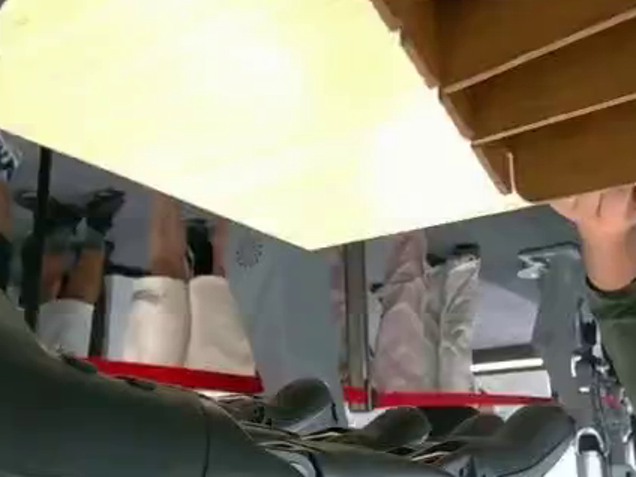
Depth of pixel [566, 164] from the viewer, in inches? I'd estimate 10 in.
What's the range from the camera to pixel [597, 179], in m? It's about 0.24 m away.
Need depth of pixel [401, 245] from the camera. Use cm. I'd say 297 cm.
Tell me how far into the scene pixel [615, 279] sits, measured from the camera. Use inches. That's 29 in.
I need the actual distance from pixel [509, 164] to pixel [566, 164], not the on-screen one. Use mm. About 24 mm.
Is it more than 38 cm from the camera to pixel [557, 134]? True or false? False
